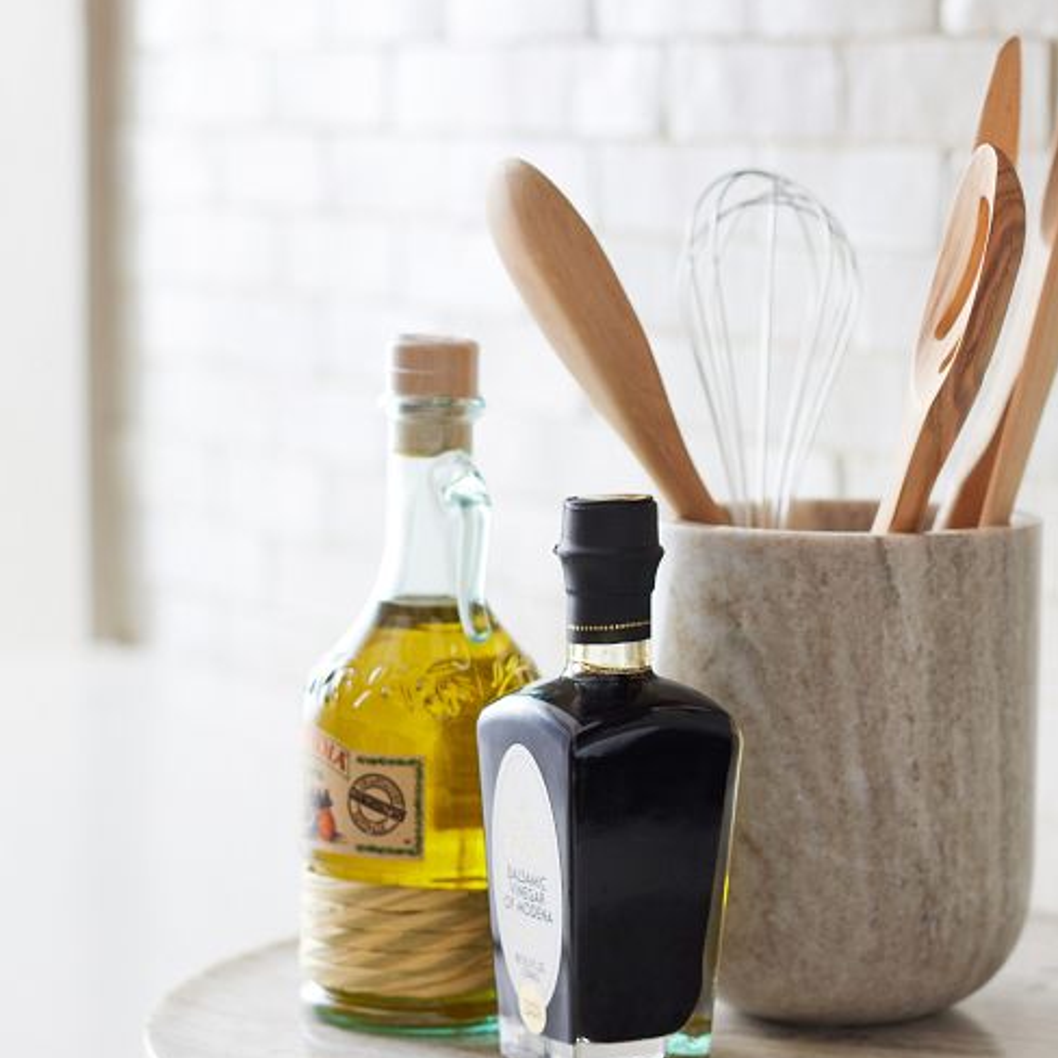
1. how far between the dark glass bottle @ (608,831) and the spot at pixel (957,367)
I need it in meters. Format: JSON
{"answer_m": 0.179}
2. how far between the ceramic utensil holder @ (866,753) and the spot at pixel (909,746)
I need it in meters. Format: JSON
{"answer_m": 0.014}
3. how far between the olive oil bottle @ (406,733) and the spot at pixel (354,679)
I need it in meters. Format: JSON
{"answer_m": 0.026}
